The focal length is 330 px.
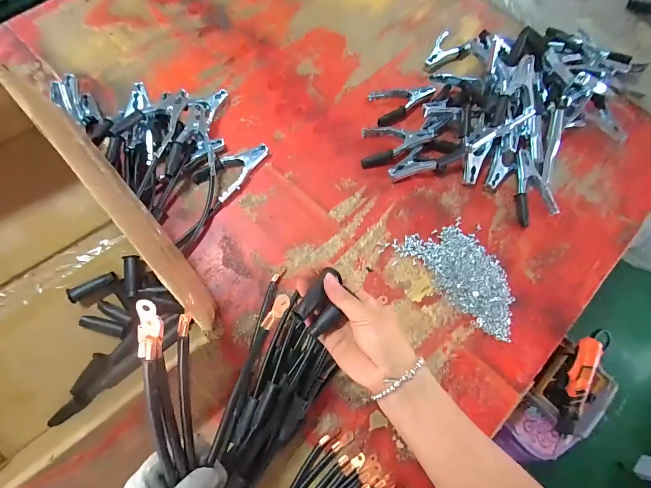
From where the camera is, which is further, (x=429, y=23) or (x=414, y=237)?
(x=429, y=23)

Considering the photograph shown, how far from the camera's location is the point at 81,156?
39.4 cm

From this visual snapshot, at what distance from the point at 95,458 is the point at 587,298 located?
853 mm

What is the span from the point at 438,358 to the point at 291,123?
0.52m

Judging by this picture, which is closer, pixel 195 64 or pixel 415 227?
pixel 415 227

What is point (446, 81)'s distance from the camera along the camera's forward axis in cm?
70.5

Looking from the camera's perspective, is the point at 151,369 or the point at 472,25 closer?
the point at 151,369

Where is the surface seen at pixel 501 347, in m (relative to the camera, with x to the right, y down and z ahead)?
(0.300, 0.177, 0.570)

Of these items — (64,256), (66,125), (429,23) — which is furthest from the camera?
(429,23)

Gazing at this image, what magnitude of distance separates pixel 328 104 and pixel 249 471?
25.82 inches

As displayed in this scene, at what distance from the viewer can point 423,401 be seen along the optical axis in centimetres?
29.8

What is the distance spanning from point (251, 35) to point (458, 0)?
0.53 meters

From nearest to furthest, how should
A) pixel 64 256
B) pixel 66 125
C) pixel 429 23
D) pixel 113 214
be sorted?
pixel 113 214
pixel 66 125
pixel 64 256
pixel 429 23

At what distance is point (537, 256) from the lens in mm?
634

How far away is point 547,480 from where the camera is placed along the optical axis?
134.8cm

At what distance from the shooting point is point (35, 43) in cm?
70.9

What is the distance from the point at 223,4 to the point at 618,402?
1.95 m

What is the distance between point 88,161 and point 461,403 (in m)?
0.63

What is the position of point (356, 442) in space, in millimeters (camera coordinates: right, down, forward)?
(47, 298, 499)

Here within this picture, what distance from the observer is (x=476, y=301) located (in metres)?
0.58

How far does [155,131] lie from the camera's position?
1.986ft

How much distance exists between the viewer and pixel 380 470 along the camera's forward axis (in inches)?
19.40

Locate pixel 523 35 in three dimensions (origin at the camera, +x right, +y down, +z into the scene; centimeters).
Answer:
(38.9, -41.0, 66.0)
